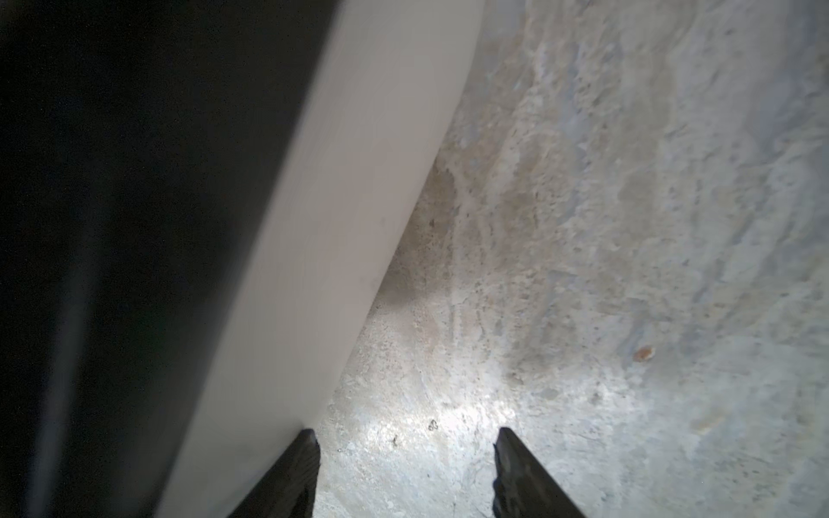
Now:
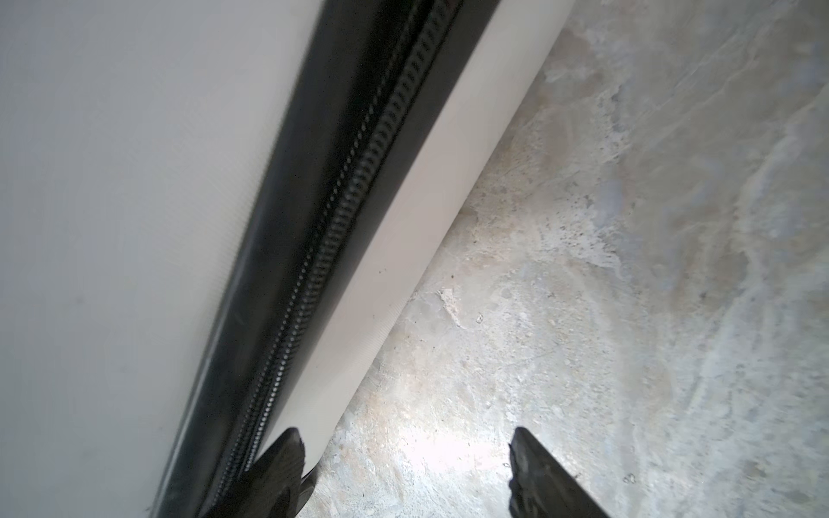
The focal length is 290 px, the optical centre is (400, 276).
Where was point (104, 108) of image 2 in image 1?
out of view
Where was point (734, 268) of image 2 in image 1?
[449, 186]
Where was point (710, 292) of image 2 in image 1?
[439, 217]
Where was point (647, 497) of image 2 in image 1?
[452, 439]
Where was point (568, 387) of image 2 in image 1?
[363, 354]
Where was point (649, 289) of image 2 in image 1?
[394, 230]
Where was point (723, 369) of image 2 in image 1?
[470, 291]
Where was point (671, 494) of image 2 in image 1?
[468, 429]
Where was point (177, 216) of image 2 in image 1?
out of view
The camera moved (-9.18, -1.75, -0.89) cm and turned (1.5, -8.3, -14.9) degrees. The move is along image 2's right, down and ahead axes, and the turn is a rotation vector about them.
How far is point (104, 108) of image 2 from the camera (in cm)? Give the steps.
Same point in image 1: out of view, so can't triangulate
Depth by eye: about 4.0 cm
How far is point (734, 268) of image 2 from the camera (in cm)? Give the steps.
Same point in image 1: (449, 186)
Lens distortion: small
Corrected for the turn = (449, 186) rotated by (-1.5, 8.3, 14.9) degrees = (514, 212)
Disparity in x = 514 - 734 = -220 px
Pixels from centre = 514 - 400 = 114 px
Depth = (focal length * move right - pixels from centre * move ahead) / disparity = (290 * (-9.18) - 114 * (-0.89)) / (-220) = (-2662.2 - (-101.46)) / (-220) = -2560.74 / (-220) = 11.6 cm
